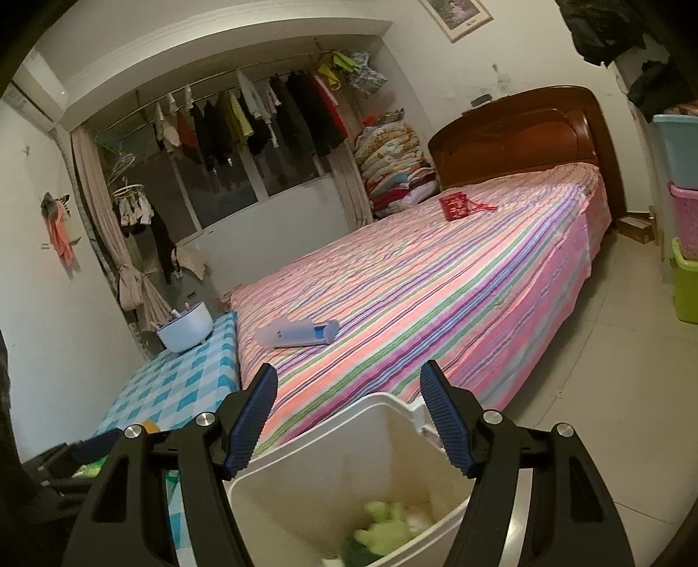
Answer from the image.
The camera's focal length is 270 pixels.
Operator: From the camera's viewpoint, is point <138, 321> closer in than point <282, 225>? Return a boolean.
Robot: true
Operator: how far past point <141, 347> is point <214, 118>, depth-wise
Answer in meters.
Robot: 0.37
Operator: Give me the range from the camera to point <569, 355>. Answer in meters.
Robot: 0.62
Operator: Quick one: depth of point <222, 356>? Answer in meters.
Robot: 0.62
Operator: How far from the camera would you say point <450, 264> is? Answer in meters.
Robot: 0.54
